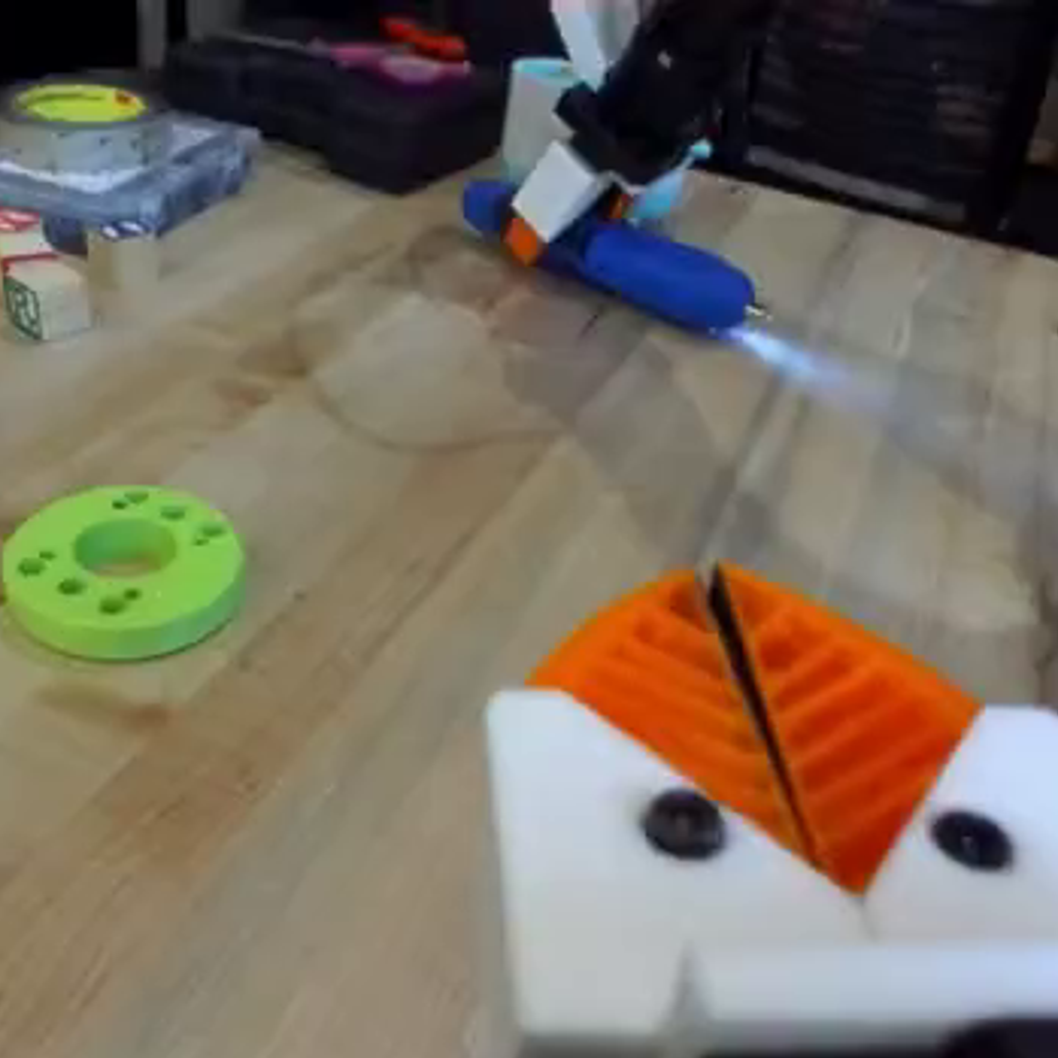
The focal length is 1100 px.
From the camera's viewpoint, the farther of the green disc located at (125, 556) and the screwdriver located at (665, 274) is the screwdriver.
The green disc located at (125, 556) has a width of 9 centimetres.
